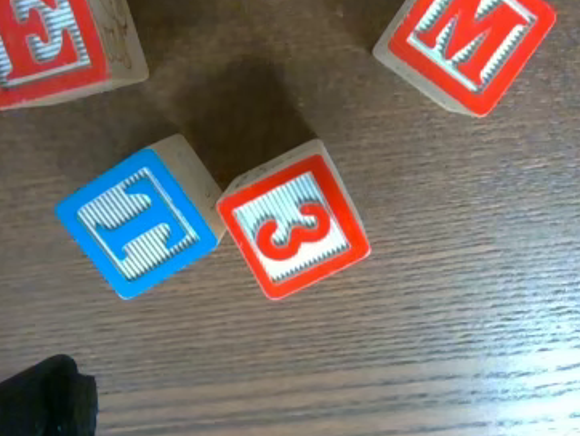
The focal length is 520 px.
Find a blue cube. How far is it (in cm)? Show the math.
Location: (138, 225)
Endpoints: (115, 166), (181, 268)
Span in pixels = √((181 - 115)² + (268 - 166)²) = 121 px
True span ≈ 3.0 cm
Distance = focal length × true span / span in pixels = 520 × 3.0 / 121 = 12.9 cm
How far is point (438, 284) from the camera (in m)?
0.171
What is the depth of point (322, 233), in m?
0.133
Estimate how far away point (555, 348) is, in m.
0.179
